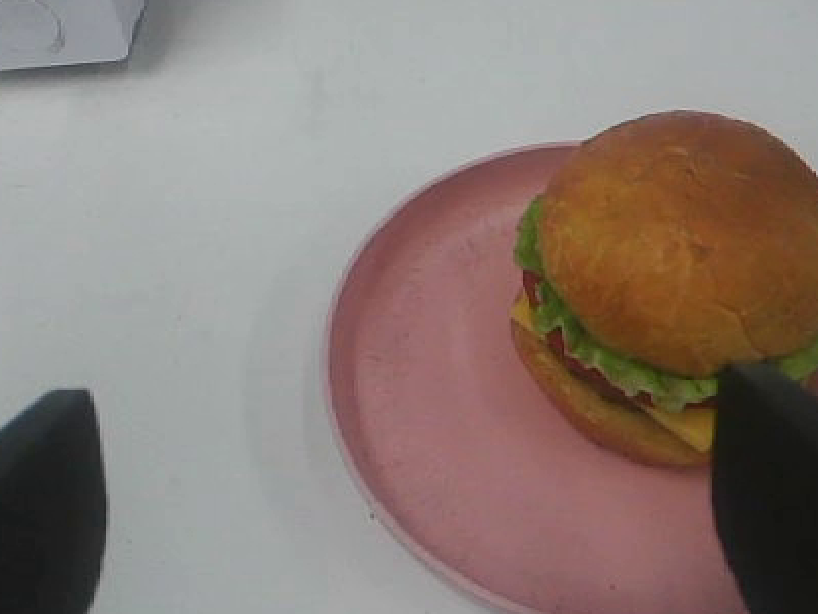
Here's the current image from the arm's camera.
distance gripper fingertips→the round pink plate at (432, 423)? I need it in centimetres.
27.6

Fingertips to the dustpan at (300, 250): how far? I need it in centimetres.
No dustpan in this image.

